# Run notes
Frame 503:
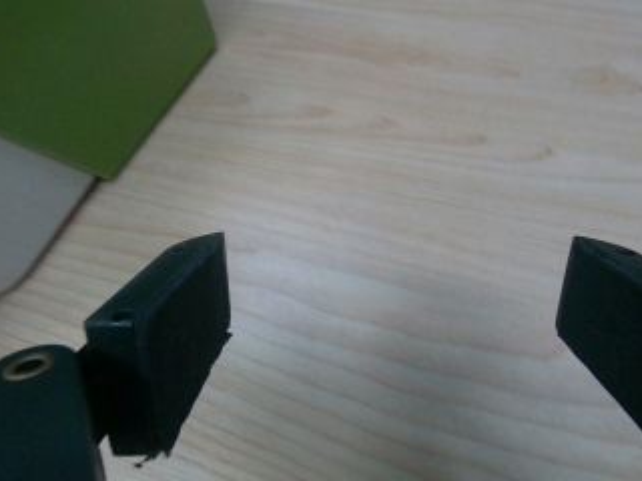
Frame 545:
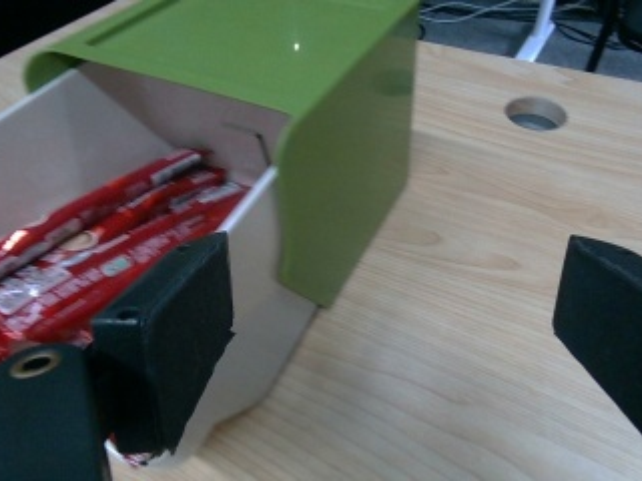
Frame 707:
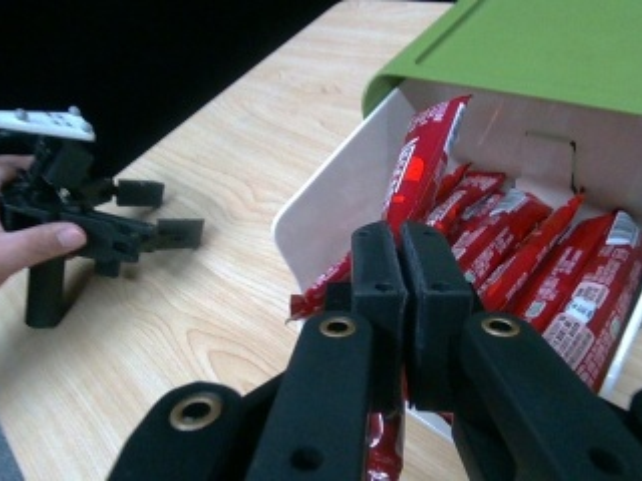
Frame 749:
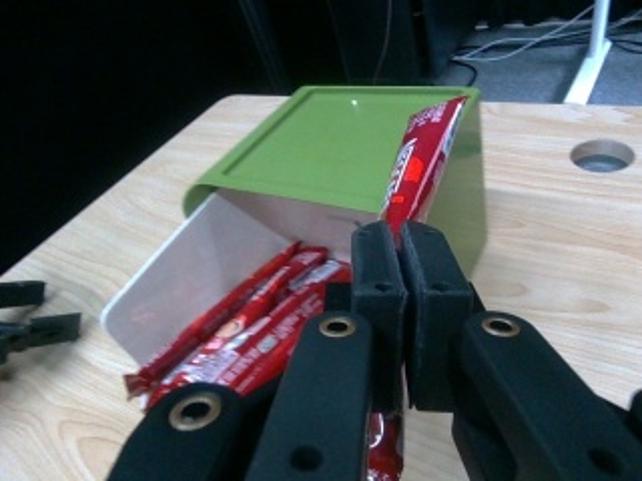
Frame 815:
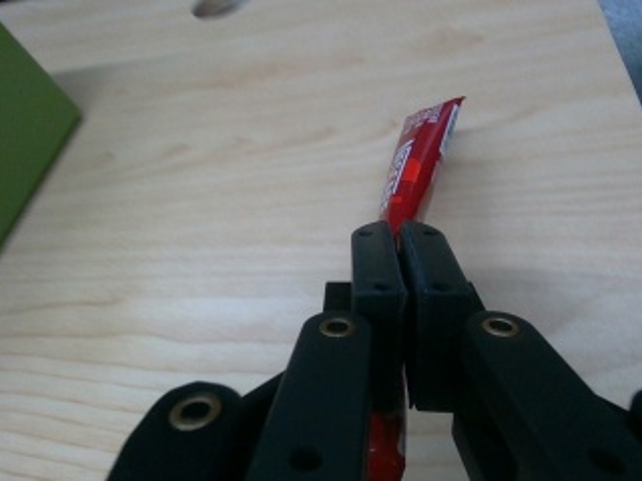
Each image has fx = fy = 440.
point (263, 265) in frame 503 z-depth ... 19.0 cm
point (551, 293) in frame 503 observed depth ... 16.8 cm
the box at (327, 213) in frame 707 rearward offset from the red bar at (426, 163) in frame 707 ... 6.6 cm
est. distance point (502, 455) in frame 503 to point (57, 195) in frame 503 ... 20.9 cm
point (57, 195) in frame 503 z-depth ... 20.2 cm
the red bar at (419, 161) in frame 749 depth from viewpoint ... 14.6 cm
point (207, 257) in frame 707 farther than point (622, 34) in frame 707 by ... 18.4 cm
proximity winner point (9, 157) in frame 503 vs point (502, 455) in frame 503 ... point (502, 455) in frame 503
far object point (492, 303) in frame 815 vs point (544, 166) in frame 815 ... point (544, 166) in frame 815
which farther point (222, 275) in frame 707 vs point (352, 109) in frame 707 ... point (352, 109) in frame 707
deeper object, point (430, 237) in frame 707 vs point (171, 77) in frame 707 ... point (171, 77) in frame 707
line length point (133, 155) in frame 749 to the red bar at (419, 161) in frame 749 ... 108.2 cm
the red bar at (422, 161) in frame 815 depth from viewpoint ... 14.3 cm
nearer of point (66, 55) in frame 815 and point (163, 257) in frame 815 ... point (163, 257) in frame 815
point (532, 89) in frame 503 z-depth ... 23.5 cm
